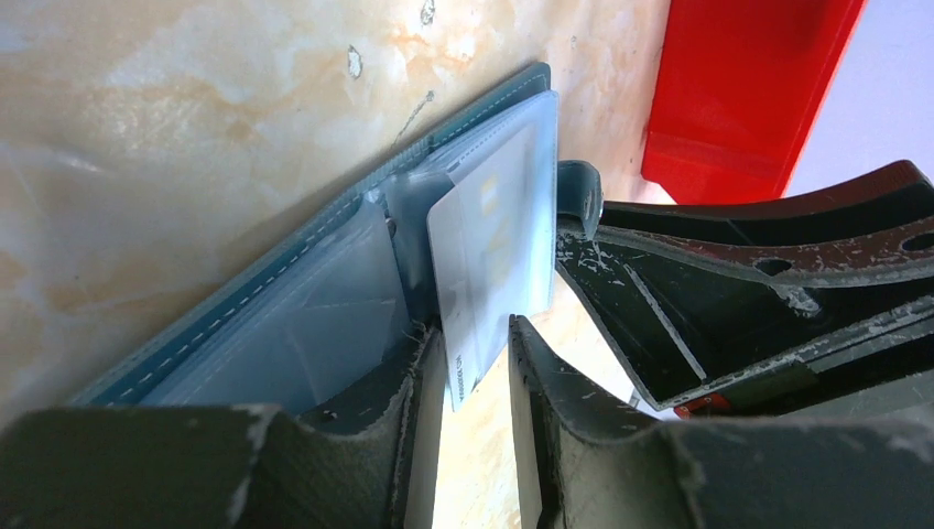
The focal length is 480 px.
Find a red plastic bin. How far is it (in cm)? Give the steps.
Location: (753, 50)
Opposite edges: (657, 79), (817, 110)
Apparent size = √((817 − 657)² + (110 − 79)²) = 163 px
True size ≈ 7.8 cm
Depth = focal length × true size / apparent size = 480 × 7.8 / 163 = 23.0 cm
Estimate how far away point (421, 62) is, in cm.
11.1
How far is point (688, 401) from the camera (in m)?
0.167
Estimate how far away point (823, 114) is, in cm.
60.8
